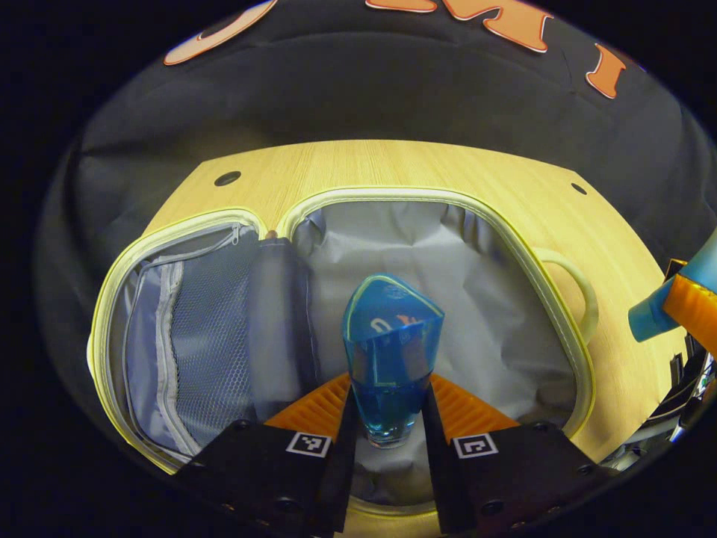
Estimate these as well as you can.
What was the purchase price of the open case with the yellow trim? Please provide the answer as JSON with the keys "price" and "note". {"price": null, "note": "The price cannot be determined from the photo."}
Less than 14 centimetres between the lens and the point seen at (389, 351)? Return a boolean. true
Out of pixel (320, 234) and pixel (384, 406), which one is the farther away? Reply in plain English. Looking at pixel (320, 234) and pixel (384, 406), the one further back is pixel (320, 234).
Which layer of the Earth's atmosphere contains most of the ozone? The stratosphere
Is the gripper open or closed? The gripper is closed around an object.
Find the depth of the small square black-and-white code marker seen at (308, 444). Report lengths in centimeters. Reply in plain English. The small square black-and-white code marker seen at (308, 444) sits 6.3 centimetres from the camera.
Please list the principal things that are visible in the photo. Gripper, blue object, open case, mesh pocket, wooden table, black cloth
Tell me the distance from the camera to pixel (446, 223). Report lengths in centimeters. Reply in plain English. The distance from the camera to pixel (446, 223) is 26.8 centimetres.
